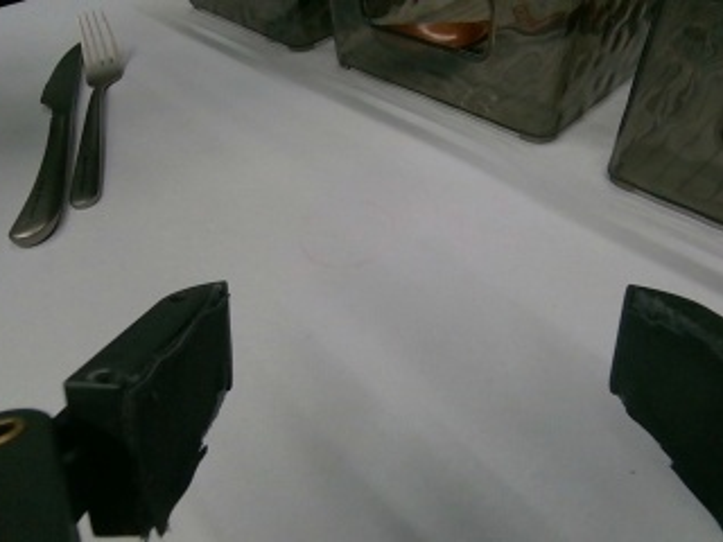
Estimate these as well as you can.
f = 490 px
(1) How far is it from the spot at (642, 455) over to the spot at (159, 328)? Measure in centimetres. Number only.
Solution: 12.2
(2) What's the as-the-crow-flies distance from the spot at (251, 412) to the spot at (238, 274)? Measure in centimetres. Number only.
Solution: 6.0
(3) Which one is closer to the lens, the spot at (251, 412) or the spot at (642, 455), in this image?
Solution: spot at (642, 455)
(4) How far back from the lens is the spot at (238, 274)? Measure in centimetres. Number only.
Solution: 19.1
